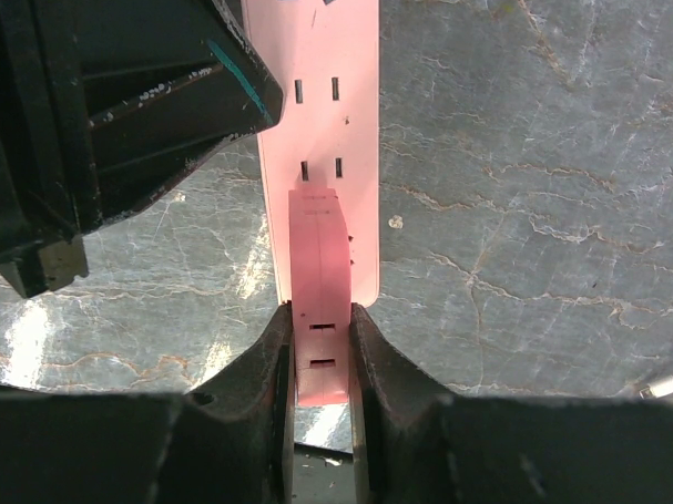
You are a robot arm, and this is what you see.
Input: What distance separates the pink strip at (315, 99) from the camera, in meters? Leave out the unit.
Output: 0.148
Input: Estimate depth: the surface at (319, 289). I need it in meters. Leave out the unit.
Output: 0.118
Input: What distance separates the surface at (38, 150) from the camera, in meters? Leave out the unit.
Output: 0.066
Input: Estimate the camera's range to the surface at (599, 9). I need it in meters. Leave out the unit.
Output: 0.180
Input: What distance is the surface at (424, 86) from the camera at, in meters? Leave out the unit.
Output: 0.181
